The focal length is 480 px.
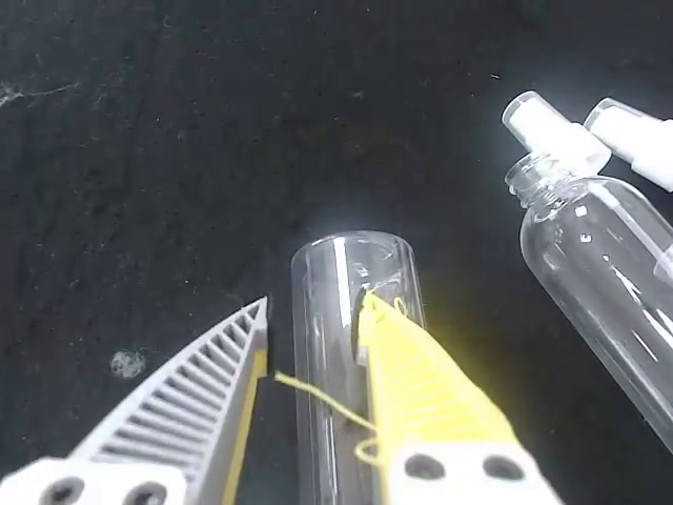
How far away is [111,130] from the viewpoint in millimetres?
217

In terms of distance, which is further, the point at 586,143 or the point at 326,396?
the point at 586,143

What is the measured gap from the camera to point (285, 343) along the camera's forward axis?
6.76 inches

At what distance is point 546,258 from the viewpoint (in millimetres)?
172

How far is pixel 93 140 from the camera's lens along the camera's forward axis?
214mm

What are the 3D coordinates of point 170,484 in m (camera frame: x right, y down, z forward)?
(-0.022, 0.034, 0.068)

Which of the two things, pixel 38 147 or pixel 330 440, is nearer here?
pixel 330 440

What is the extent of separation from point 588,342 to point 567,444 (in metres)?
0.034

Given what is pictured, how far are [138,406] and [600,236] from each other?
14.5cm

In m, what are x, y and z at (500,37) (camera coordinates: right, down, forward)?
(0.091, -0.107, 0.248)

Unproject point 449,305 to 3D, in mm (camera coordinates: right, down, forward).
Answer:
(47, 23, 179)

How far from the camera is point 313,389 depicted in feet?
0.449

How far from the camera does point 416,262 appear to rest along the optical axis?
0.187 metres

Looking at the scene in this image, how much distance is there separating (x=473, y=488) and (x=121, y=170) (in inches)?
7.38

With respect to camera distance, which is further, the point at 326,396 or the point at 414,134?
the point at 414,134

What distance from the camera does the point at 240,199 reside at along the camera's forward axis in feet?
0.661

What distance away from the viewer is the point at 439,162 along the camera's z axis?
0.687ft

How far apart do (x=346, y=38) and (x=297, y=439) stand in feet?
0.637

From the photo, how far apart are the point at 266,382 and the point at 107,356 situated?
0.188ft

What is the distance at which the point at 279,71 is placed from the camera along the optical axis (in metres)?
0.237

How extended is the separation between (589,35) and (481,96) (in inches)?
2.91
